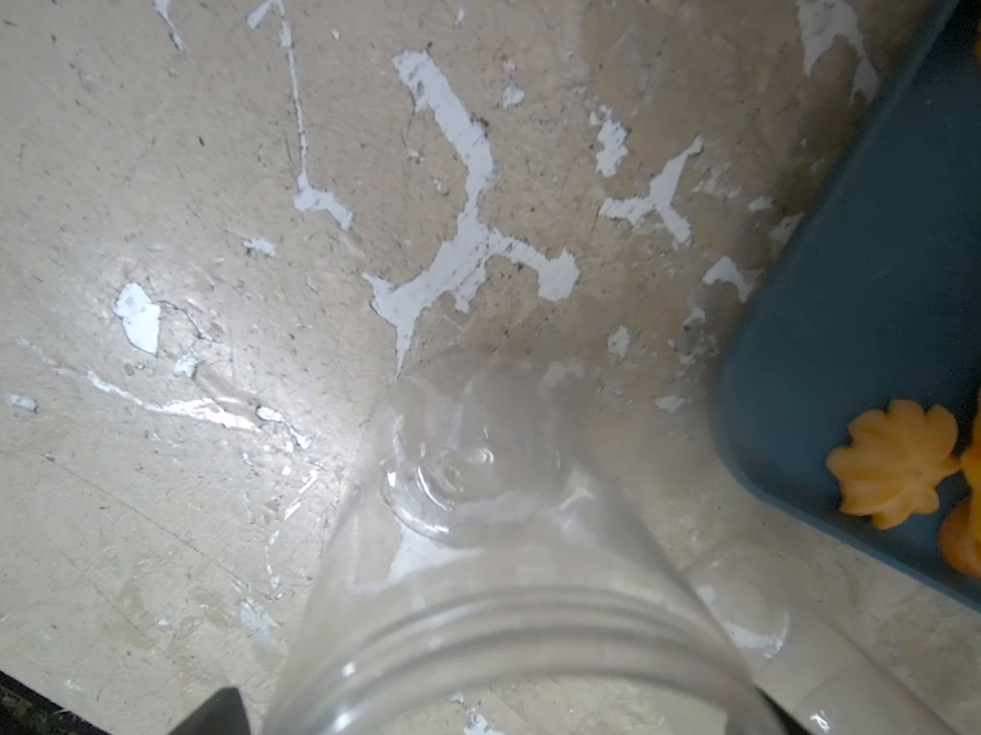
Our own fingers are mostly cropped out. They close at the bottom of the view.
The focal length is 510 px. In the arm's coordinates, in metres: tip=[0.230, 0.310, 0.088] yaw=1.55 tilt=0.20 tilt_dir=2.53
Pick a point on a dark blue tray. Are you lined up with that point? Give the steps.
Dark blue tray: at (899, 299)
Where the gripper would land: (461, 516)
Gap right in the image: about 0.135 m
Gap up in the image: about 0.066 m
Image right, in the arm's axes = (cos(yaw), sin(yaw)) = (cos(1.55), sin(1.55)) = (0.021, 1.000)
Image up, in the arm's axes = (-sin(yaw), cos(yaw)) = (-1.000, 0.021)
Move = gap right * image right + gap up * image up = 0.135 * (0.021, 1.000) + 0.066 * (-1.000, 0.021) = (-0.063, 0.136) m
Target = tip + move = (0.230, 0.310) + (-0.063, 0.136) = (0.167, 0.446) m
Distance to move = sqrt((-0.063)^2 + 0.136^2) = 0.150 m
Lined up (within 0.02 m)? 0.150 >= 0.02, so no
